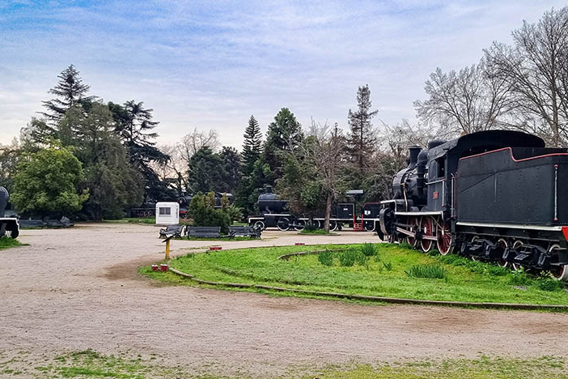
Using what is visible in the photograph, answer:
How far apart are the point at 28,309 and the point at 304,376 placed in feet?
19.2

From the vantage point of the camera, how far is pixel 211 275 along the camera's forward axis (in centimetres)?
1405

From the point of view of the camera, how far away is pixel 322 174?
43.2m

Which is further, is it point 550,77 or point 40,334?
point 550,77

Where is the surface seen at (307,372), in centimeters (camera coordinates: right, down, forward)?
(24, 185, 598)

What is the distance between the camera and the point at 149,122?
7497cm

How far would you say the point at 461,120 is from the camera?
41751mm

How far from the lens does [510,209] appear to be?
14191 millimetres

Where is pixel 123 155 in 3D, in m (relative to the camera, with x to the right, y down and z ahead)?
(-16.93, -3.63, 61.67)

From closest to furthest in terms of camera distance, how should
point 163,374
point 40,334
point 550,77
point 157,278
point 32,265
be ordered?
point 163,374, point 40,334, point 157,278, point 32,265, point 550,77

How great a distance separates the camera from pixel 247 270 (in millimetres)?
14814

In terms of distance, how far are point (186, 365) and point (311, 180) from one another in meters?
38.8

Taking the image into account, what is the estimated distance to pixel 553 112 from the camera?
29884 mm

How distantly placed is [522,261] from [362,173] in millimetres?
40942

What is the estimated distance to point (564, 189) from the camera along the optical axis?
12.3 m

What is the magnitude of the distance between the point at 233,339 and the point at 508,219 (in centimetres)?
929

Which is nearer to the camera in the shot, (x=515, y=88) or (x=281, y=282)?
(x=281, y=282)

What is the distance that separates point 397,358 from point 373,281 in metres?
6.22

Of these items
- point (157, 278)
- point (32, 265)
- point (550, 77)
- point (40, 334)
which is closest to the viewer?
point (40, 334)

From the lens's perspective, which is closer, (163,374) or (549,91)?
(163,374)

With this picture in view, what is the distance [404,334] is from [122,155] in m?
57.0

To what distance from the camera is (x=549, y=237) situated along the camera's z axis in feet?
41.5

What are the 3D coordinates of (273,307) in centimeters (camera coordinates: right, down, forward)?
(-19, 200, 1001)
